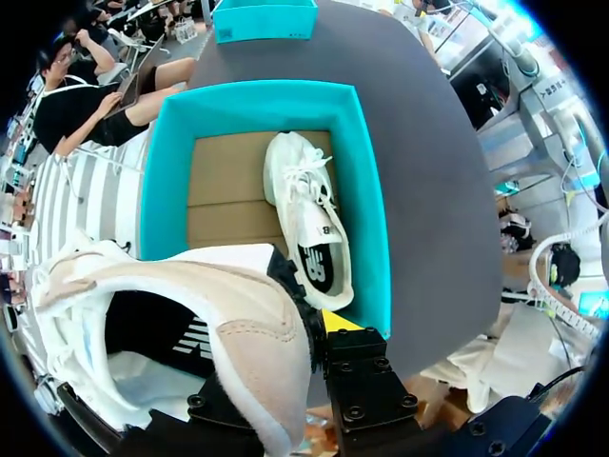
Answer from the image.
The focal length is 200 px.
From the camera's viewpoint, the farther of pixel (383, 258) and pixel (377, 164) is pixel (377, 164).
Relative to the camera, the box at (366, 190) sits at a depth of 0.258 m.
Looking at pixel (367, 341) and pixel (463, 295), what sits nearer the lens is pixel (367, 341).
In camera coordinates, pixel (249, 183) has a depth of 0.344 m.
The distance from the camera to pixel (467, 262) is 0.417 m.
Pixel (303, 196) lies at roughly 0.262 m from the camera.
